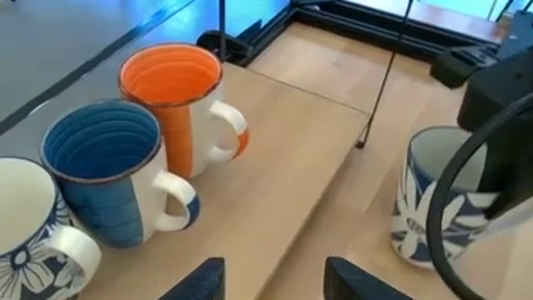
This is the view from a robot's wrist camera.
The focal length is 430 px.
For alignment with the orange mug @ (171, 73), what lateral step should the arm take? I need it in meters. Positive means right. -0.066
I want to know the distance between the gripper fingertips and the dark blue mug @ (104, 155). I need it in meters. 0.280
how far ahead of the gripper tips is the wooden board @ (260, 191) along its axis
I need it in meters. 0.293
For pointing straight at the orange mug @ (171, 73), is the needed shift up or down in the camera frame? up
If we only count the gripper's forward direction, how far is the orange mug @ (171, 73) from the fingertips? I need it in meters. 0.303
